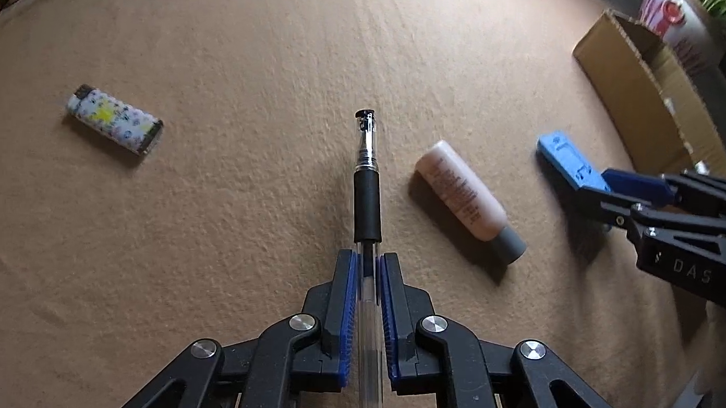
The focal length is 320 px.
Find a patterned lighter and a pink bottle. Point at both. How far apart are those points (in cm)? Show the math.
Patterned lighter: at (115, 120), depth ≈ 13.8 cm
Pink bottle: at (462, 190), depth ≈ 15.1 cm
Gap in the image plane ≈ 19.1 cm
Depth gap = 15.1 - 13.8 = 1.3 cm
Total distance = √(gap in the image plane² + depth gap²) = √(19.1² + 1.3²) = 19.1 cm
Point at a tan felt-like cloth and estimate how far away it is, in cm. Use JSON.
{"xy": [261, 39], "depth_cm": 19.2}
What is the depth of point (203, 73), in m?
0.173
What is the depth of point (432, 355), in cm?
7.2
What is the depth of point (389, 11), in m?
0.227
